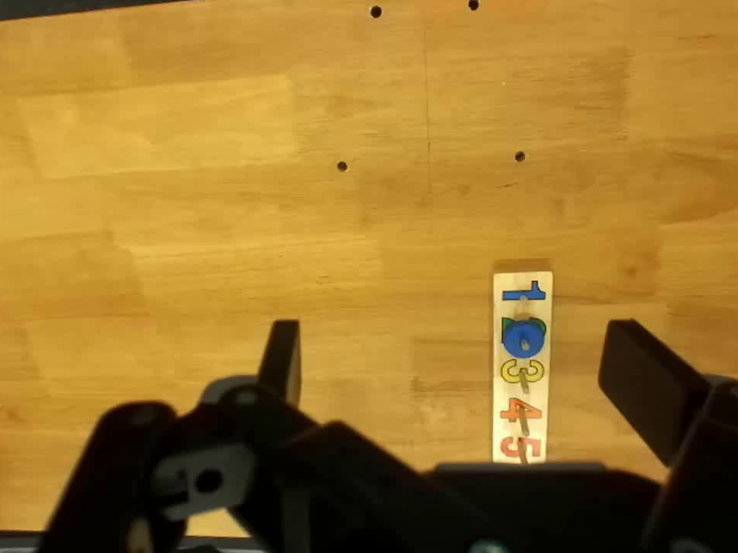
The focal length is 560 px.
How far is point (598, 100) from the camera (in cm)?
47.5
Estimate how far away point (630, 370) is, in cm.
14.8
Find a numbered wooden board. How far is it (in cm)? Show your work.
Location: (510, 391)
Opposite edges: (493, 366), (549, 366)
Size in the image = 549 − 493 = 56 px
Actual size ≈ 5.4 cm
Distance = focal length × actual size / size in the image = 560 × 5.4 / 56 = 54.0 cm
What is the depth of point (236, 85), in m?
0.514
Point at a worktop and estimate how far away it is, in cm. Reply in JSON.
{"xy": [321, 230], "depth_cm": 55.0}
